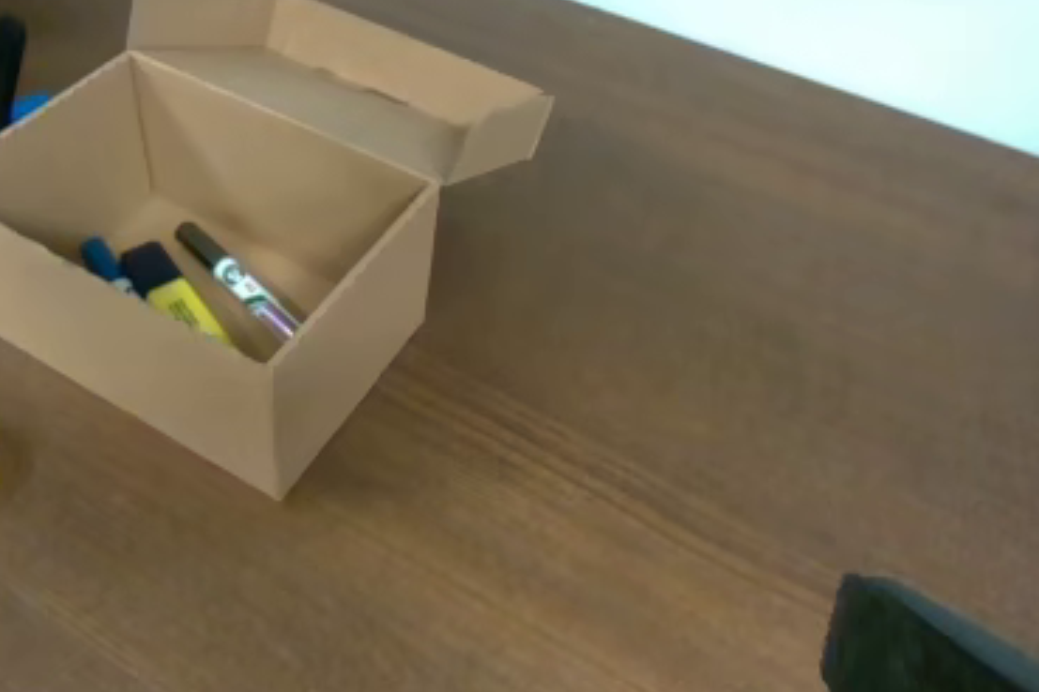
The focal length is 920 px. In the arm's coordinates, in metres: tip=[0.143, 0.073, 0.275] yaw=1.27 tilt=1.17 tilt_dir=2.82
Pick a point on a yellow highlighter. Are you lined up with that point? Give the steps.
Yellow highlighter: pixel (147, 268)
Where the gripper would land if it went straight down: below the picture
Gap right in the picture ≈ -0.125 m
Gap up in the picture ≈ 0.301 m
Picture right, in the arm's axes = (cos(yaw), sin(yaw)) = (cos(1.27), sin(1.27)) = (0.296, 0.955)
Picture up, in the arm's axes = (-sin(yaw), cos(yaw)) = (-0.955, 0.296)
Move = gap right × picture right + gap up × picture up = -0.125 × (0.296, 0.955) + 0.301 × (-0.955, 0.296) = (-0.324, -0.030) m
Target = tip + move = (0.143, 0.073) + (-0.324, -0.030) = (-0.181, 0.043) m
Length of the move = √((-0.324)² + (-0.030)²) = 0.325 m
Lined up (within 0.02 m)? 0.325 ≥ 0.02, so no
